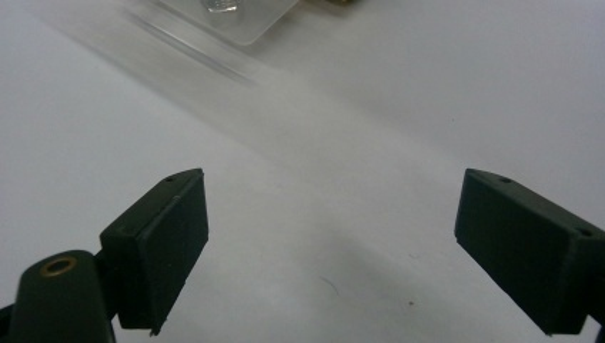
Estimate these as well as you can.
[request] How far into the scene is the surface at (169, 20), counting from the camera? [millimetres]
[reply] Around 217 mm.
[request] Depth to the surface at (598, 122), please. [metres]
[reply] It's roughly 0.182 m from the lens.
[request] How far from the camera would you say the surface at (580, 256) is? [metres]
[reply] 0.062 m, roughly.
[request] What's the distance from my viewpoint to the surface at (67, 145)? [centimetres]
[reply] It's about 16.7 cm away.
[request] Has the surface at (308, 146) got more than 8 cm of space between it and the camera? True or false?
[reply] True.
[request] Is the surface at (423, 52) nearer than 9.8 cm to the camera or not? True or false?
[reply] False.
